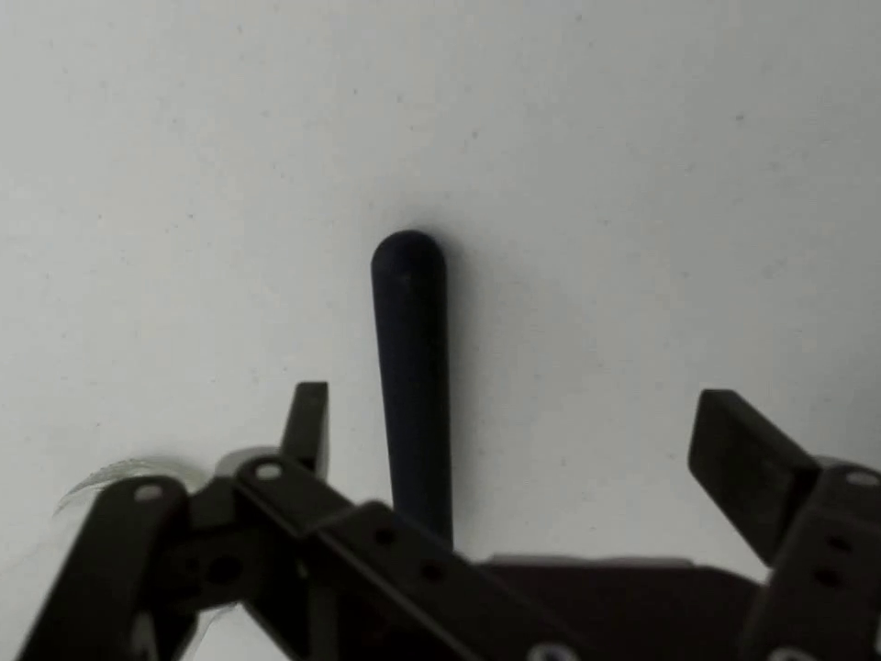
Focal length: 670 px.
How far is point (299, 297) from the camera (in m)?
0.24
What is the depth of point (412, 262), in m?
0.21
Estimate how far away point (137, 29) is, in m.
0.22
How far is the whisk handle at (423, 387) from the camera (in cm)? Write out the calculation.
Real size: about 2.3 cm
Opposite edges: (381, 388), (448, 387)
Size in the image = sqrt((448 - 381)^2 + (388 - 387)^2) = 67 px
Depth = focal length * real size / size in the image = 670 * 2.3 / 67 = 23.0 cm
